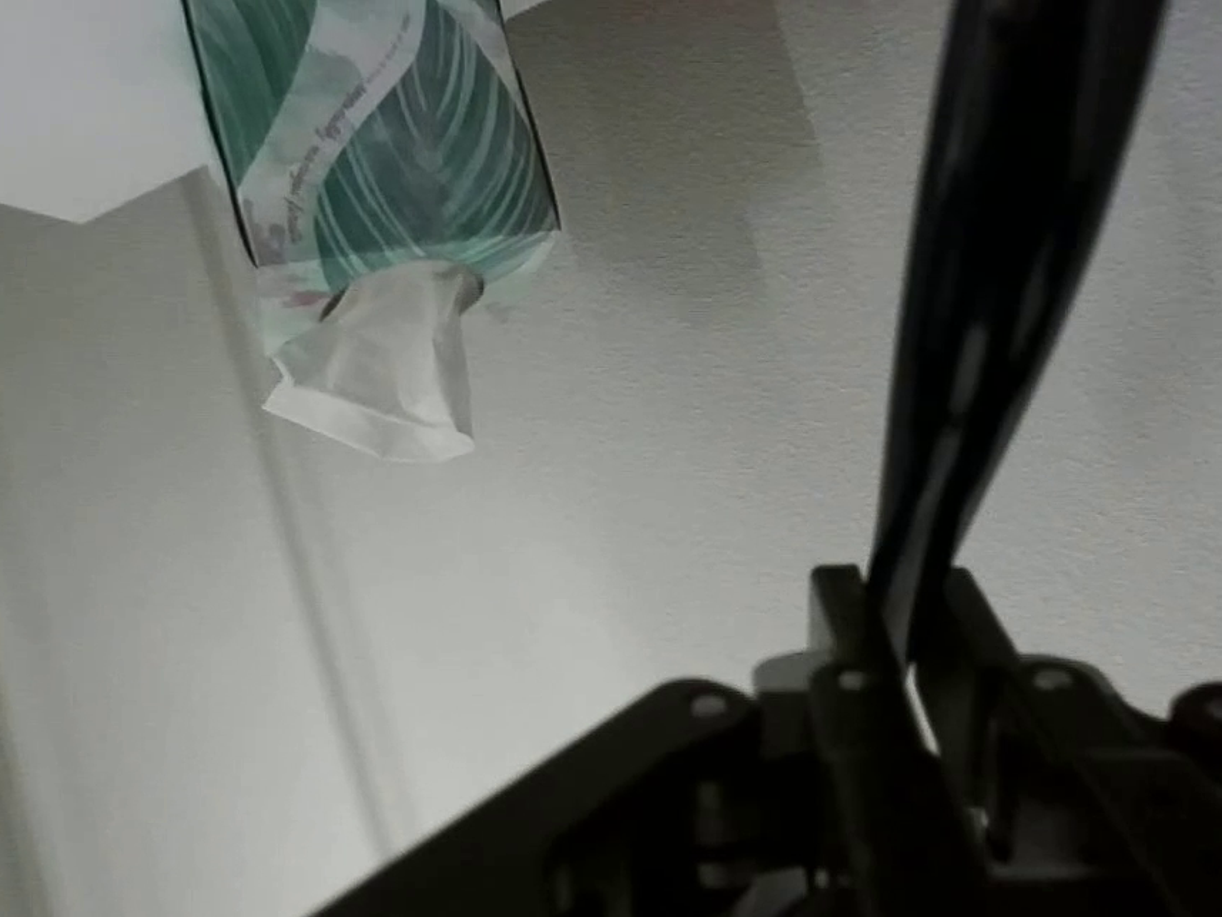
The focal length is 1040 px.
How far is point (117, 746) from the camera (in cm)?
82.6
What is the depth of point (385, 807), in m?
0.755
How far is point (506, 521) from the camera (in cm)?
71.4
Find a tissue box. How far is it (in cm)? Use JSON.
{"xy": [365, 103], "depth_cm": 37.7}
